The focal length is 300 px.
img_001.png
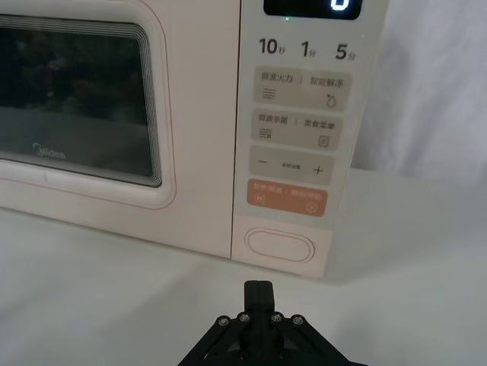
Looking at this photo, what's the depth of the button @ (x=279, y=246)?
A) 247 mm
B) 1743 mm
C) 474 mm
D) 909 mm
A
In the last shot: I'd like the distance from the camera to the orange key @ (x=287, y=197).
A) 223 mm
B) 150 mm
A
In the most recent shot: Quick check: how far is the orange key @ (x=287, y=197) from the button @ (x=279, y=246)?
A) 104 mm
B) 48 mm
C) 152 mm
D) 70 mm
B
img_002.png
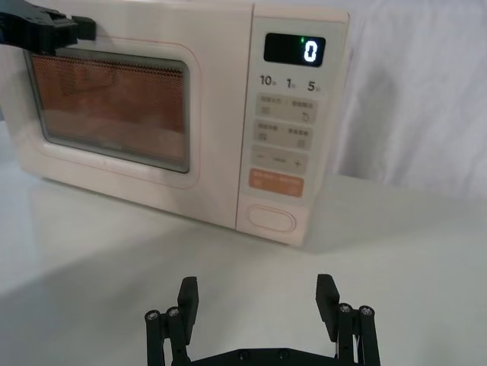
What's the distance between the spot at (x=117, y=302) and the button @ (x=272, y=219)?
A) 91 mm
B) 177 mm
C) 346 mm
B
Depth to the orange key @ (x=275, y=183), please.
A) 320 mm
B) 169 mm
A
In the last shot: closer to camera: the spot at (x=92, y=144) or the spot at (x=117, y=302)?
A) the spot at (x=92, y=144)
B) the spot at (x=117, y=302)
B
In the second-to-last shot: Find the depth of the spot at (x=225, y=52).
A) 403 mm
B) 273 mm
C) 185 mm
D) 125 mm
C
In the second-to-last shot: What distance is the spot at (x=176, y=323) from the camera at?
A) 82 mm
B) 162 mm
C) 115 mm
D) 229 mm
D
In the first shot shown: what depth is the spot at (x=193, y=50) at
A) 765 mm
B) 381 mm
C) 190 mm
C
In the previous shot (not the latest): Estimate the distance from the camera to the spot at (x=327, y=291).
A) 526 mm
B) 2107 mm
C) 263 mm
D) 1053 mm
C
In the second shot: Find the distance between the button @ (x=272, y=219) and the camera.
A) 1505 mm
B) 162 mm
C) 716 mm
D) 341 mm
D
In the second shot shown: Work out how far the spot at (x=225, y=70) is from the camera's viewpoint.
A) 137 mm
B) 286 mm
B
